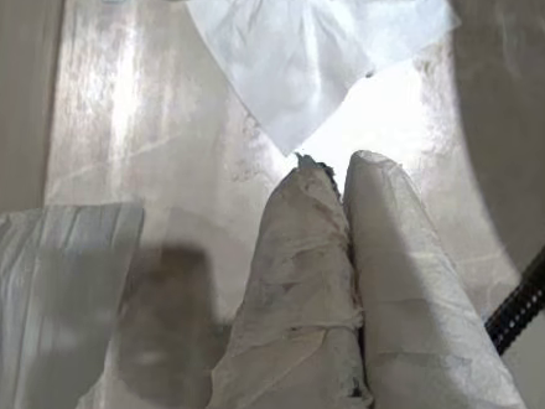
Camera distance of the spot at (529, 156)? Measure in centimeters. 61 cm.
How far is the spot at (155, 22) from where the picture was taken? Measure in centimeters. Its depth is about 60 cm.
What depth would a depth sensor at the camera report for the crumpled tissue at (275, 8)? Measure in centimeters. The crumpled tissue at (275, 8) sits about 60 cm away.
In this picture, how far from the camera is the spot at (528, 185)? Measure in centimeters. Roughly 61 cm.
